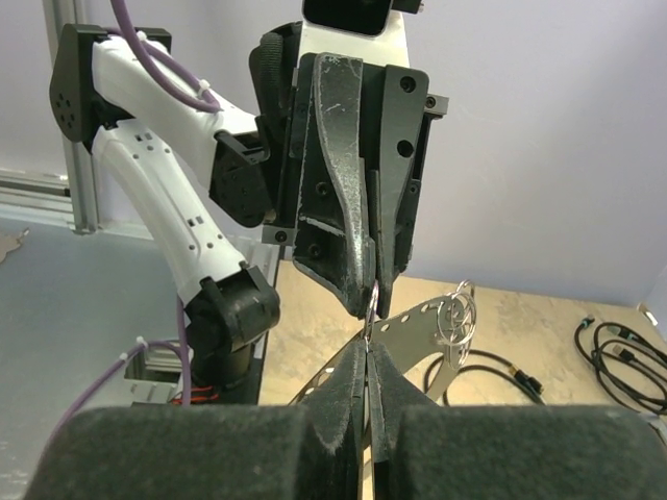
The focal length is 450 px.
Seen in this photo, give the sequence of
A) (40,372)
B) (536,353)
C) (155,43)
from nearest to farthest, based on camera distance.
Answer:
(155,43) < (40,372) < (536,353)

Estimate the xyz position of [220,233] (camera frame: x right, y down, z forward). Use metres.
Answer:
(-0.117, -0.017, 0.487)

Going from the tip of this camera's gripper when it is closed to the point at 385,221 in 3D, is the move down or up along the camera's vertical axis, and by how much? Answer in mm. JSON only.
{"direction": "up", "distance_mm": 39}

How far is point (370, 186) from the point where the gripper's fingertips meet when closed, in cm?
6.9

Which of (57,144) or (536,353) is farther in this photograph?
(57,144)

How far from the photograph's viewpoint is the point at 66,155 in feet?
2.242

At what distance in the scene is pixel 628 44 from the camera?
2.016 ft

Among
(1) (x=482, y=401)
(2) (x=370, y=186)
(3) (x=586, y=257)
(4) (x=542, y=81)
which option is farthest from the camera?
(3) (x=586, y=257)

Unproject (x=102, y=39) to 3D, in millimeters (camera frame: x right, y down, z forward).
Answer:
(-206, -190, 425)

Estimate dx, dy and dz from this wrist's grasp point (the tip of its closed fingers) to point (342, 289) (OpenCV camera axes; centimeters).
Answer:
(-0.7, -1.3, 2.9)

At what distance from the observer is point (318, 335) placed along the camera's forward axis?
2.110 ft

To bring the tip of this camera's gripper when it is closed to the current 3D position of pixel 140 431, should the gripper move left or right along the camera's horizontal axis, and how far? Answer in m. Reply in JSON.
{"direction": "left", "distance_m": 0.026}

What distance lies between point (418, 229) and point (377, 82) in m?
0.587

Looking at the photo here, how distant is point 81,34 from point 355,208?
375 millimetres

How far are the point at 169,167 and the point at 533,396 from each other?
1.799ft

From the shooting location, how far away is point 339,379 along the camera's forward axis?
10.4 cm

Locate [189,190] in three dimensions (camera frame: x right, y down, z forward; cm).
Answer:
(-14.8, -6.2, 48.3)

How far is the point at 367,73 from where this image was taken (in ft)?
0.695

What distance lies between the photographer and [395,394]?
0.093 metres

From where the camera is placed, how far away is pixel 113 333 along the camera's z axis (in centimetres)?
57.7

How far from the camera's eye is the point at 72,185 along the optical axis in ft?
2.308

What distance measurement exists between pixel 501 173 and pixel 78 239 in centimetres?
67.2

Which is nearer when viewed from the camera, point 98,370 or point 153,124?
point 153,124

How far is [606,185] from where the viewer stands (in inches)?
29.01

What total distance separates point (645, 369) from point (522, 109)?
1.537ft

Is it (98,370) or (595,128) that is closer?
(98,370)

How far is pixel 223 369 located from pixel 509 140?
1.752ft
